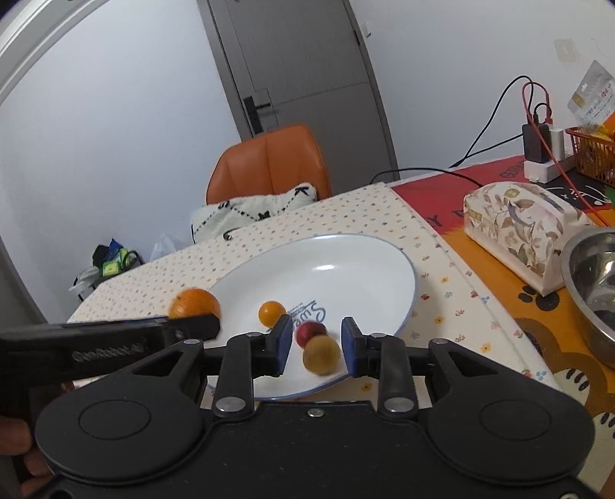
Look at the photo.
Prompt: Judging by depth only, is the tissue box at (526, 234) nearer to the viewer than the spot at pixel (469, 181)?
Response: yes

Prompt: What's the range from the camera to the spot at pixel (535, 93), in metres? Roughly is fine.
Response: 0.48 m

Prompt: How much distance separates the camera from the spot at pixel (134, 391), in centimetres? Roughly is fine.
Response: 5 cm

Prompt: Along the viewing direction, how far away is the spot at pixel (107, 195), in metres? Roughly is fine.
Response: 1.57 m

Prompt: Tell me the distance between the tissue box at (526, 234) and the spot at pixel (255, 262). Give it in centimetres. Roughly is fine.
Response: 27 cm

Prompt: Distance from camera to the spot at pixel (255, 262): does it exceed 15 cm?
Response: yes

